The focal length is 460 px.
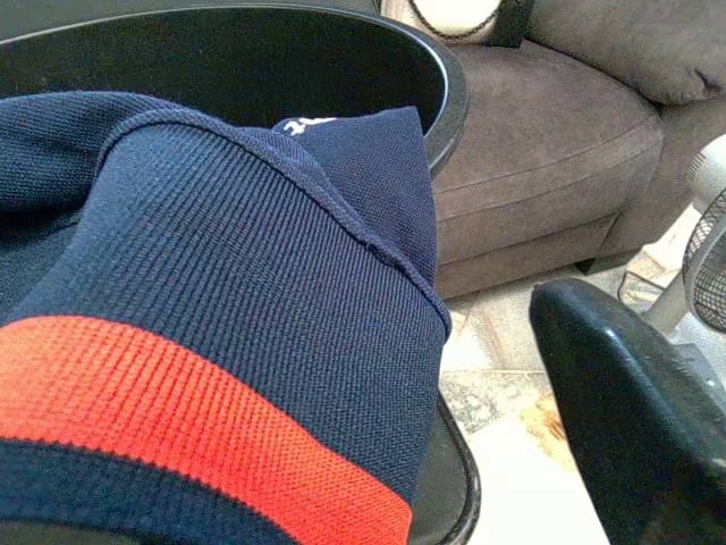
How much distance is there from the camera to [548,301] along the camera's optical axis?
89mm

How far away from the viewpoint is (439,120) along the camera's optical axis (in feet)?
0.64

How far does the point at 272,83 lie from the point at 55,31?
0.14 m

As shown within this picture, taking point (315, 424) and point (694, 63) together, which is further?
point (694, 63)

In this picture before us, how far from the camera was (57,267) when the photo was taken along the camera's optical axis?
0.208 ft

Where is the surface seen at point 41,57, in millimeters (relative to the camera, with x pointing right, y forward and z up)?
(-212, 302, 140)

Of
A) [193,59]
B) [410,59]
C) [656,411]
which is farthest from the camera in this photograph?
[193,59]

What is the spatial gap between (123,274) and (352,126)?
7.6cm

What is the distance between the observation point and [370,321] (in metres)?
0.09

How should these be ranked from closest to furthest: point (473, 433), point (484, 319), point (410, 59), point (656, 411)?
1. point (656, 411)
2. point (410, 59)
3. point (473, 433)
4. point (484, 319)

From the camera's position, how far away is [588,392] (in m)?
0.08

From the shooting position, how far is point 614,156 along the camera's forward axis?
748 millimetres

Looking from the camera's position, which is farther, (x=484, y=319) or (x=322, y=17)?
(x=484, y=319)

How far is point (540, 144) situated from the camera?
2.348ft

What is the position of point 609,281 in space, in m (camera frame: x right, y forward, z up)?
(0.565, 1.038, -0.029)

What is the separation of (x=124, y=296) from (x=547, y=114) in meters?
0.80

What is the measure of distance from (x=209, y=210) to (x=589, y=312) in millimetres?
65

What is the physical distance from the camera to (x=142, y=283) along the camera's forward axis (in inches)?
2.56

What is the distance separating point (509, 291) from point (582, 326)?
0.97 m

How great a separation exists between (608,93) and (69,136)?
88.0 centimetres

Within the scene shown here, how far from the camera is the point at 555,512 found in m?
0.69

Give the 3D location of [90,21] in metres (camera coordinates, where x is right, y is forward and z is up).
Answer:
(-0.184, 0.309, 0.168)
